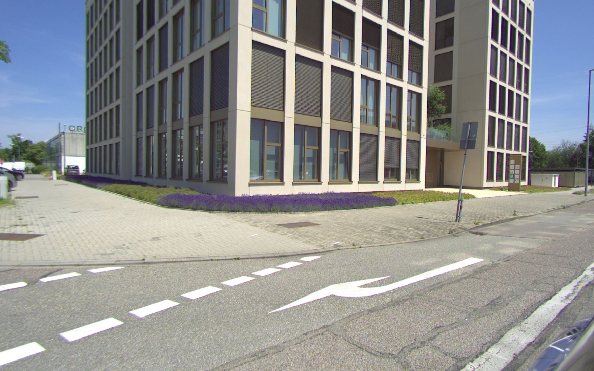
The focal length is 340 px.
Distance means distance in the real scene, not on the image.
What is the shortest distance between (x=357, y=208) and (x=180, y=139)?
12.2 m

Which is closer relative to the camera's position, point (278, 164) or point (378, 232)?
point (378, 232)

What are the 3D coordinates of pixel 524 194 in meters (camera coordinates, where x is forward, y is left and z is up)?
(27.05, -17.96, -0.67)

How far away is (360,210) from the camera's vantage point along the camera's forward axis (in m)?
14.2

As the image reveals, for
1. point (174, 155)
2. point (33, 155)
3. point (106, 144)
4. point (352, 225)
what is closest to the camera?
point (352, 225)

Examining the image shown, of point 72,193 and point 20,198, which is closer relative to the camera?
point 20,198

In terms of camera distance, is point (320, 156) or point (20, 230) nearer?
point (20, 230)

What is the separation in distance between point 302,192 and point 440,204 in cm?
719

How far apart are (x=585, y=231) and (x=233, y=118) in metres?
13.3

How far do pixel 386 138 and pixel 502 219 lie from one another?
11275 mm

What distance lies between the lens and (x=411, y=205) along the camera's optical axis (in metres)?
16.4

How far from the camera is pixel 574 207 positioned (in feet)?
60.2

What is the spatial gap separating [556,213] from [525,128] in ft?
106

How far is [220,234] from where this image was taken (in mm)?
8407

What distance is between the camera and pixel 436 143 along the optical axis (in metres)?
30.8

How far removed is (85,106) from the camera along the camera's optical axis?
4489cm

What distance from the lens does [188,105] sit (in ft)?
63.5

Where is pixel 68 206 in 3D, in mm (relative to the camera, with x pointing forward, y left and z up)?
(12616, 8693, -759)

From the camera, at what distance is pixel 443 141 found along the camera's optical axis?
3170cm

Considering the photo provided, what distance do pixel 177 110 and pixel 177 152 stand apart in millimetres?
2647

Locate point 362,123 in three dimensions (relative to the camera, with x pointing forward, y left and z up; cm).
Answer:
(2121, -409, 374)

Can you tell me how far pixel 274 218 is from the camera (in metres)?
11.0

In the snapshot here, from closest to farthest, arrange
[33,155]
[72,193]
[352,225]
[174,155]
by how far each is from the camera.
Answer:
[352,225] → [72,193] → [174,155] → [33,155]
